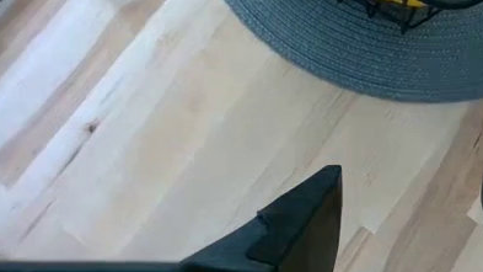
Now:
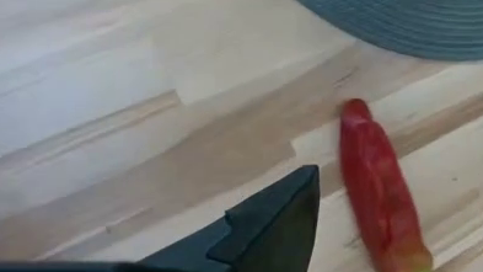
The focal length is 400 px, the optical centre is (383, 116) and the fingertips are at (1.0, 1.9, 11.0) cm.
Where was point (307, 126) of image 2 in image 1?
[472, 195]
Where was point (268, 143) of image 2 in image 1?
[449, 226]
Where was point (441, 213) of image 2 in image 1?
out of view
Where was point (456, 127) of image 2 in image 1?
out of view
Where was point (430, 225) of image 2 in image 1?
out of view
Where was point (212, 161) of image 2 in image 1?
[417, 265]
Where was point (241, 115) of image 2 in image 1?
[417, 216]
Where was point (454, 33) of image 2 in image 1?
out of view
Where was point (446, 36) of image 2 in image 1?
out of view
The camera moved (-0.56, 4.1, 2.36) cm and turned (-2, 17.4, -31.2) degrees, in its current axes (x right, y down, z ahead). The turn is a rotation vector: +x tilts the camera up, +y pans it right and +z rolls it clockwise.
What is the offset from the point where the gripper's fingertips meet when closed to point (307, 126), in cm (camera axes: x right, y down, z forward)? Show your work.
Same point in image 1: (472, 195)
Lens distortion: small
Corrected for the turn = (472, 195) rotated by (2, -17.4, 31.2) degrees = (305, 183)
Parallax in y = 183 - 126 = 57 px
Pixels from centre = 183 - 116 = 67 px
Depth = (focal length · move down - pixels from centre · move ahead) / parallax = (400 · 4.1 - 67 · 2.36) / 57 = (1640 - 158.12) / 57 = 1481.88 / 57 = 26.0 cm
Right of the camera = (x - centre x) · depth / focal length = (307 - 383) · 26.0 / 400 = -4.9 cm
Down from the camera = (y - centre y) · depth / focal length = (126 - 116) · 26.0 / 400 = 0.7 cm
Offset = (right, down, depth) - fingertips = (-4.9, 0.7, 26.0) - (1.0, 1.9, 11.0) = (-5.9, -1.2, 15.0) cm
Between the fingers? no
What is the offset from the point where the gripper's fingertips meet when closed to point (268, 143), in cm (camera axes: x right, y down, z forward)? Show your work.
Same point in image 1: (449, 226)
Lens distortion: small
Corrected for the turn = (449, 226) rotated by (2, -17.4, 31.2) degrees = (269, 199)
Parallax in y = 199 - 143 = 56 px
Pixels from centre = 199 - 116 = 83 px
Depth = (focal length · move down - pixels from centre · move ahead) / parallax = (400 · 4.1 - 83 · 2.36) / 56 = (1640 - 195.88) / 56 = 1444.12 / 56 = 25.8 cm
Right of the camera = (x - centre x) · depth / focal length = (268 - 383) · 25.8 / 400 = -7.4 cm
Down from the camera = (y - centre y) · depth / focal length = (143 - 116) · 25.8 / 400 = 1.7 cm
Offset = (right, down, depth) - fingertips = (-7.4, 1.7, 25.8) - (1.0, 1.9, 11.0) = (-8.4, -0.2, 14.8) cm
Between the fingers? no
